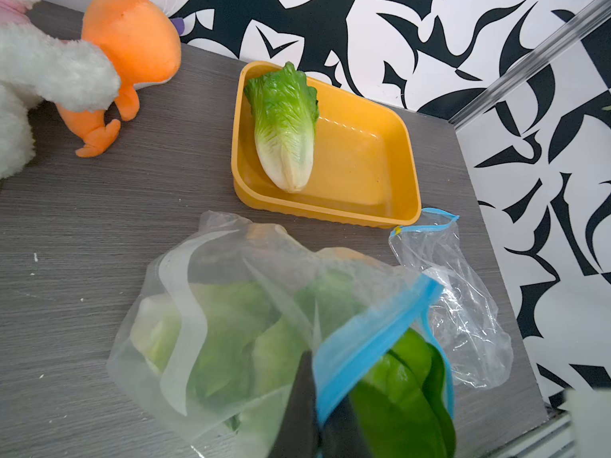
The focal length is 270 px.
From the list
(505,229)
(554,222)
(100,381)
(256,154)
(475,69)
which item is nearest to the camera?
(100,381)

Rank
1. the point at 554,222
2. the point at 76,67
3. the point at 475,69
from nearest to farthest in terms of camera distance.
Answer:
1. the point at 76,67
2. the point at 554,222
3. the point at 475,69

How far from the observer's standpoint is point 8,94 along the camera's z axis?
0.282 metres

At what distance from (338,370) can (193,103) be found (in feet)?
1.580

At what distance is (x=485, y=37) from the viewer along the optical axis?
0.560 metres

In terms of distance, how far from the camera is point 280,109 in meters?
0.384

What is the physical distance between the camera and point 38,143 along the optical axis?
341mm

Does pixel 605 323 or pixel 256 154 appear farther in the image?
pixel 605 323

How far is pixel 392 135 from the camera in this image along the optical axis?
0.560m

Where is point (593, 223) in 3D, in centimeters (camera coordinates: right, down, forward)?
(59.6, -1.0, 53.3)

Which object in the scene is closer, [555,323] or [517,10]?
[517,10]

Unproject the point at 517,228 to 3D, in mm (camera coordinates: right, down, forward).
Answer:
(537, -2, 662)

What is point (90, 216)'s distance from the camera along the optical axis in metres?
0.344

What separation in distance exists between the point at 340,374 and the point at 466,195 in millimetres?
749

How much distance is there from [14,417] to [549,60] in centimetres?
105.2

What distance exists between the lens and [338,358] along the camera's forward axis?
0.073m

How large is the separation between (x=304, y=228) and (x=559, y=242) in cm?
58.8

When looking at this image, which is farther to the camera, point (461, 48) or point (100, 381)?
point (461, 48)

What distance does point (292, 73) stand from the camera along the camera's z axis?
1.267ft

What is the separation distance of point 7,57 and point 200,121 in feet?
0.701

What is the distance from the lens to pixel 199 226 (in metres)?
0.393

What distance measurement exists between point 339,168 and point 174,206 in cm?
30.2

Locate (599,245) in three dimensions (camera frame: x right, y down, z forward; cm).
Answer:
(60.0, 3.1, 52.7)
